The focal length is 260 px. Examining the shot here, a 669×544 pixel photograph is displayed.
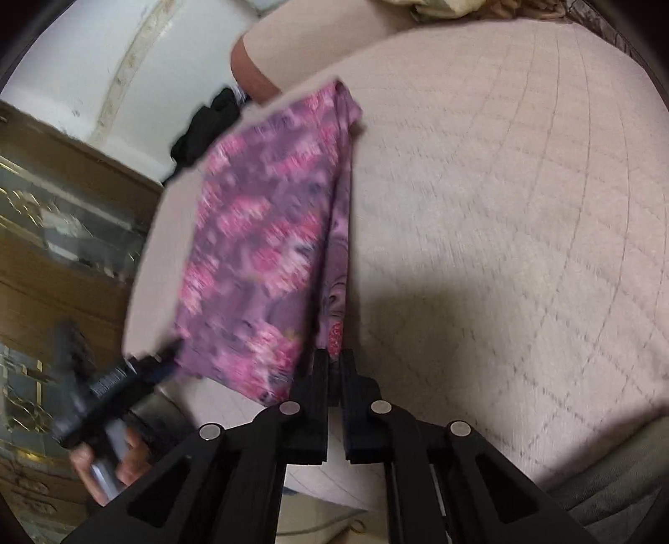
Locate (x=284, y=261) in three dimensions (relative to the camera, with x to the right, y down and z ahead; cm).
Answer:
(-2.9, -1.5, 16.4)

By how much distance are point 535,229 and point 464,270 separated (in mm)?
52

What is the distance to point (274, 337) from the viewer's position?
0.482ft

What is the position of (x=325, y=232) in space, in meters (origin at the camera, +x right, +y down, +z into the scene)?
(-0.003, -0.034, 0.161)

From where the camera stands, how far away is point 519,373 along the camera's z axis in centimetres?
9.4

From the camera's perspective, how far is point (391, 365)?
0.14m

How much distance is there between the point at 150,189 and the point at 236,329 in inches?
48.49

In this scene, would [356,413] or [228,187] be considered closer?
[356,413]

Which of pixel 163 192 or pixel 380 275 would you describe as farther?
pixel 163 192

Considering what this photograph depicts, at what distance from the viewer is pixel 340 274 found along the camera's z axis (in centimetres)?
15.2

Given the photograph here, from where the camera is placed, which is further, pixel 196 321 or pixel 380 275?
pixel 196 321

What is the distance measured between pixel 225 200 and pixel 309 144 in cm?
10.0

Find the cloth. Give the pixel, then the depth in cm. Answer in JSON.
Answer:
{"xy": [259, 250], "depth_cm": 18.3}

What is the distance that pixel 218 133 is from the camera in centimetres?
52.2

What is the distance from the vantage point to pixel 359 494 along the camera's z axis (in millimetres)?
119

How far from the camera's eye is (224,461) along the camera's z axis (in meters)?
0.06

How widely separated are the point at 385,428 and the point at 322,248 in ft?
0.37

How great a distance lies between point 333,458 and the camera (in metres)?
0.14
